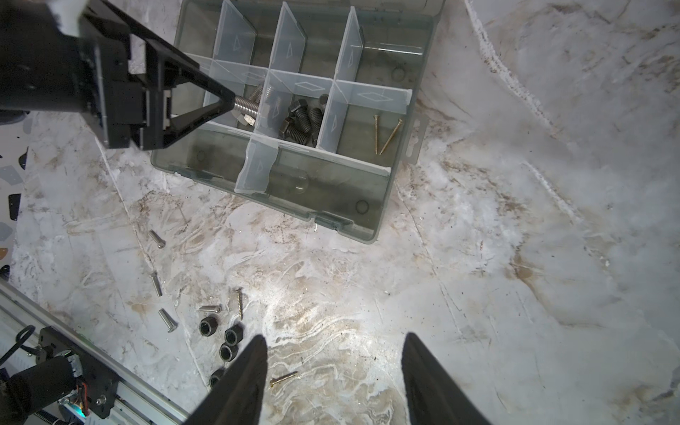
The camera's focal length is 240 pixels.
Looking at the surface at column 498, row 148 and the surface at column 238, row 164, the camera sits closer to the surface at column 498, row 148.
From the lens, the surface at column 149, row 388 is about 371 mm away.
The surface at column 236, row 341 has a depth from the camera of 309 mm.
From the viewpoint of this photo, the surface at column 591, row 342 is 212 mm away.
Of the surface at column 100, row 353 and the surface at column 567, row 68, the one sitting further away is the surface at column 100, row 353.
